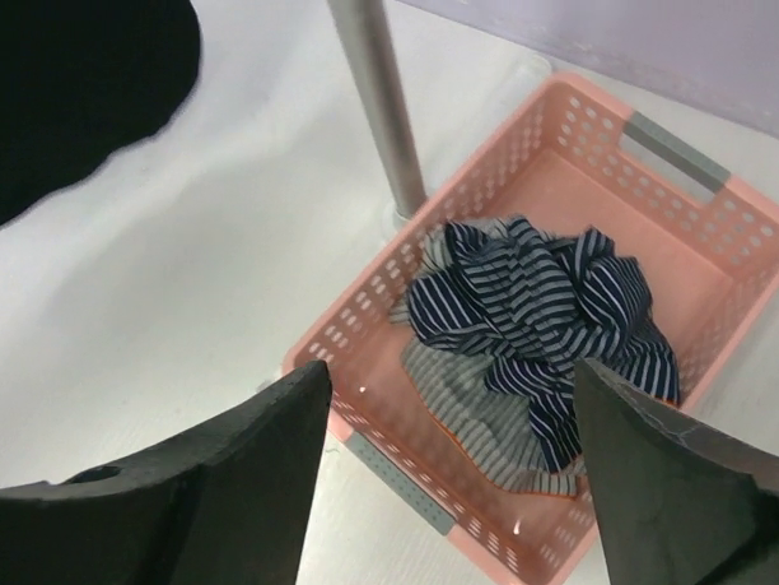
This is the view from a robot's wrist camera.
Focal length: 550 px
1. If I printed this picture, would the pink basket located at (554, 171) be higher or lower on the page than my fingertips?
The pink basket located at (554, 171) is higher in the picture.
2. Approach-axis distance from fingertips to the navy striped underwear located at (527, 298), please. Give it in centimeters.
Around 12.2 cm to go.
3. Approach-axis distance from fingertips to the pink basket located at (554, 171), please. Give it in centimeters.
Around 30.1 cm to go.
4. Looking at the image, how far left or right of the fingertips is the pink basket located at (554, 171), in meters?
About 0.085 m right.
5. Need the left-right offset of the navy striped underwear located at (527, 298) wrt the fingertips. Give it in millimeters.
For the navy striped underwear located at (527, 298): 43 mm right.
